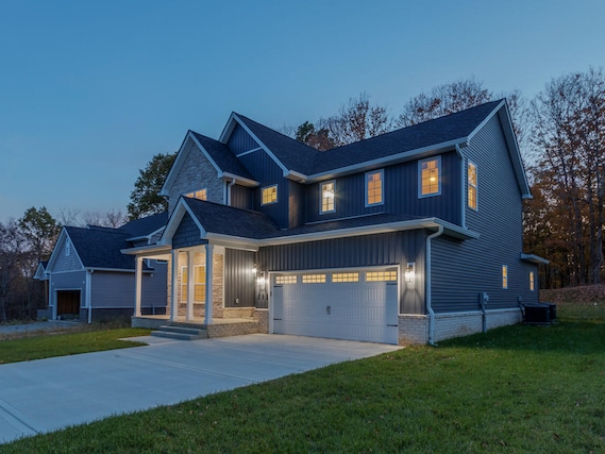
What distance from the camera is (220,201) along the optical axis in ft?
52.5

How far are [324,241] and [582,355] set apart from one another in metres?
6.79

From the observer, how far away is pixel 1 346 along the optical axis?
1165 cm

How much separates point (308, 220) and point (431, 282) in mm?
6115

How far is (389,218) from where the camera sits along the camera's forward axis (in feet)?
38.8

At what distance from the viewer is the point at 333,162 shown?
1570 cm

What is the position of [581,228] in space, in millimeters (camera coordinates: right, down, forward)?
(18103, 66, 26391)

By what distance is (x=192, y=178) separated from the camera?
57.6 ft

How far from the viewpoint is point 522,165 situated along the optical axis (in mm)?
16211

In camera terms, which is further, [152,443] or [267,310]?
[267,310]

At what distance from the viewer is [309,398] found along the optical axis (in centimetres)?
558

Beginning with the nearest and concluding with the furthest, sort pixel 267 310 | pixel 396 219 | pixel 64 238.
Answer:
pixel 396 219
pixel 267 310
pixel 64 238

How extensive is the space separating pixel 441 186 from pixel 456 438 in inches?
368

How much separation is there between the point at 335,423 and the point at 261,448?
3.17ft

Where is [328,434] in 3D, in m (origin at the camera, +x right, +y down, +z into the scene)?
(0.26, 2.13, 4.23)

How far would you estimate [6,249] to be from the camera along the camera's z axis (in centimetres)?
3098

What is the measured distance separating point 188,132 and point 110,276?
9806 mm

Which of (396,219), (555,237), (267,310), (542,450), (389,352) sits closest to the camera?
(542,450)

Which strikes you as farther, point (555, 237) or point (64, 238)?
point (555, 237)

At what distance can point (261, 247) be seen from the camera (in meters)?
14.0

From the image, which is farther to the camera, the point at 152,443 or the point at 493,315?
the point at 493,315

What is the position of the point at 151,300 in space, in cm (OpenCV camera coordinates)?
(-829, 403, 2288)

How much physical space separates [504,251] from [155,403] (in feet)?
45.1
